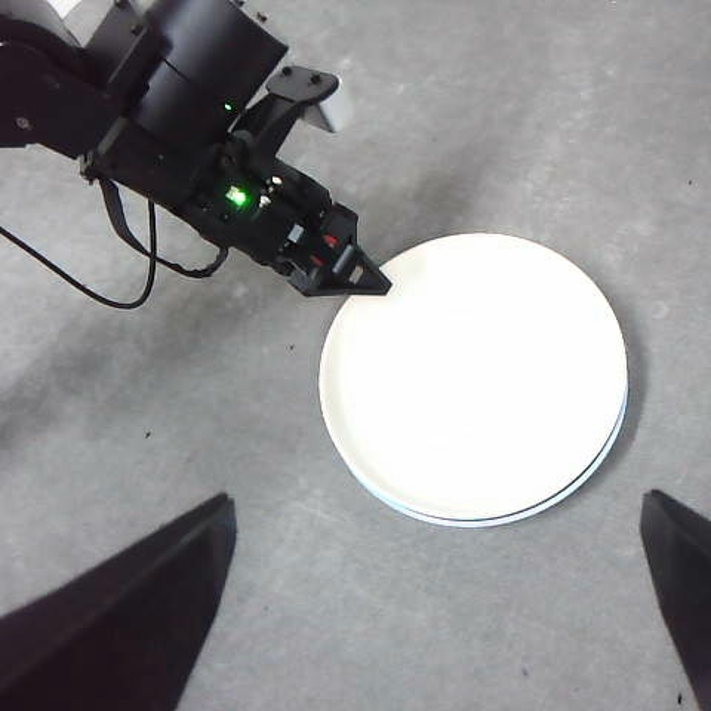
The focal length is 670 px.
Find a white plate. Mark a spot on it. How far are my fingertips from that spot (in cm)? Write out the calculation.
Where the fingertips would meet: at (443, 513), depth ≈ 12.3 cm
White plate: at (474, 384), depth ≈ 45.7 cm
Forward = object depth − fingertip depth = 45.7 − 12.3 = 33.4 cm
Right of the fingertips ≈ 2.4 cm
Down from the fingertips ≈ -0.8 cm
Total distance = √(forward² + right² + down²) = √(33.4² + 2.4² + (-0.8)²) = 33.5 cm
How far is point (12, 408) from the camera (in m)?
0.529
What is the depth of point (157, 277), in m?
0.574
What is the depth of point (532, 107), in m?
0.610
